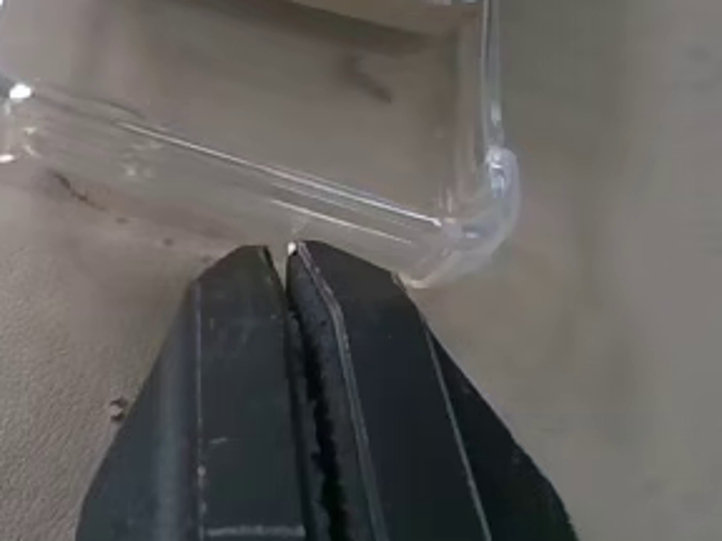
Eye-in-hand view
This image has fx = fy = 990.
> So how far away from us is point <622, 63> in this picture? A rough figure will do. Write numbers in words.
Thirteen centimetres.
> the camera and point <495, 351> more than 5.2 centimetres apart?
Yep.
> What's the distance between point <269, 539> and point <622, 63>? A rough figure will do. Write numbers in words.
Nine centimetres.
> closest to cam between point <206, 256> and point <269, 539>?
Point <269, 539>.
> Say the depth of point <1, 349>. A rough figure will do. Write numbers in words.
Nine centimetres.
> How far away does point <492, 41> sit from the point where this was shot? A rough figure will do. Write numbers in words.
Twelve centimetres.
